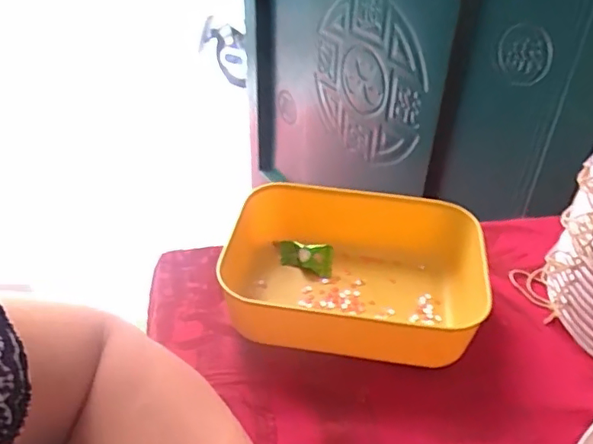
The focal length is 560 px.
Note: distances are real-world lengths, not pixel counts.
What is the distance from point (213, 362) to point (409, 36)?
0.56 m

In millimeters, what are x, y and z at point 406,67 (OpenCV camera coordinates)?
(157, -221, 801)

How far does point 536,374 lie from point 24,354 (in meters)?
0.34

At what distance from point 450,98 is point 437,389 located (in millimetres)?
468

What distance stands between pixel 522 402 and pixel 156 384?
25.0 centimetres

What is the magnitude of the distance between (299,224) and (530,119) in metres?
0.38

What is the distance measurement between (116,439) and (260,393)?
12.1 centimetres

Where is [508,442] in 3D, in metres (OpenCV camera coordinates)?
(0.138, 0.143, 0.364)

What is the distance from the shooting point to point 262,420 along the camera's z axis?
37.4cm

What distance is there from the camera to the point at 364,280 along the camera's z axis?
0.48m

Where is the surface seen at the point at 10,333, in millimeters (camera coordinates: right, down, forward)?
(-143, 55, 281)

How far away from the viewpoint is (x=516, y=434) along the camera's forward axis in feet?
1.21

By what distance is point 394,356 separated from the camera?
0.39m

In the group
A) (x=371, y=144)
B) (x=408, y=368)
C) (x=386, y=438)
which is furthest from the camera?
(x=371, y=144)

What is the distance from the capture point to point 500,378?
1.333 feet

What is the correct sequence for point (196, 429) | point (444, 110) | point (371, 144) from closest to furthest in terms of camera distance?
point (196, 429) → point (444, 110) → point (371, 144)

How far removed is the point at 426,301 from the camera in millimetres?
455

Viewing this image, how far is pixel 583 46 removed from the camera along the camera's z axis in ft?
1.85

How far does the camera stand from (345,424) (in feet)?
1.21

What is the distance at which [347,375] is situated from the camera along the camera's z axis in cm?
39.7

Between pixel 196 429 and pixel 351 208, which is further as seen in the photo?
pixel 351 208

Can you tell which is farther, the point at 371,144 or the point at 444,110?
the point at 371,144

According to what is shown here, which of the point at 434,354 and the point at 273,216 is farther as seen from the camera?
the point at 273,216
